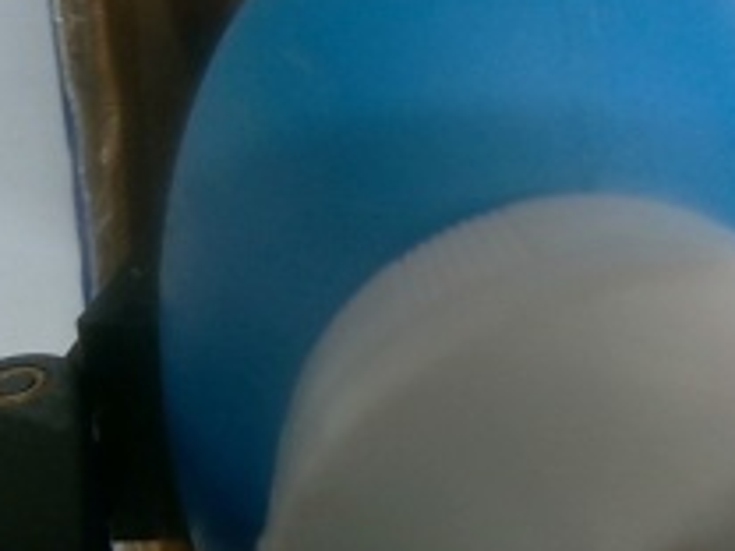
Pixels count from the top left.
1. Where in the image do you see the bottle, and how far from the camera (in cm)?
<507, 93>, 7.9cm
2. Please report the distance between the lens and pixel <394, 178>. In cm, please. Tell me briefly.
That's 8.0cm.
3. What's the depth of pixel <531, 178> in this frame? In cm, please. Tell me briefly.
It's roughly 7.8cm from the lens.
